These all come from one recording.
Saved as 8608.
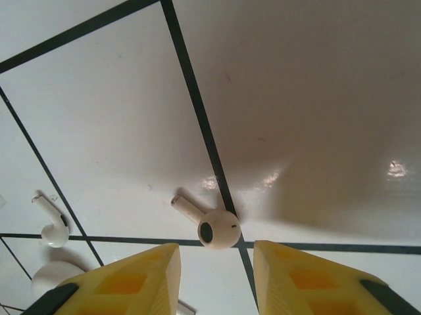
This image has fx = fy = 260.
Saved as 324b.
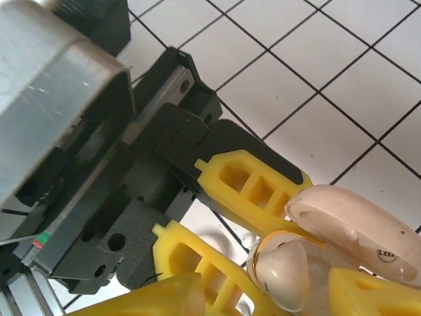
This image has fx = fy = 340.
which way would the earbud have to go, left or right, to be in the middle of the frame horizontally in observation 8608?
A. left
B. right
B
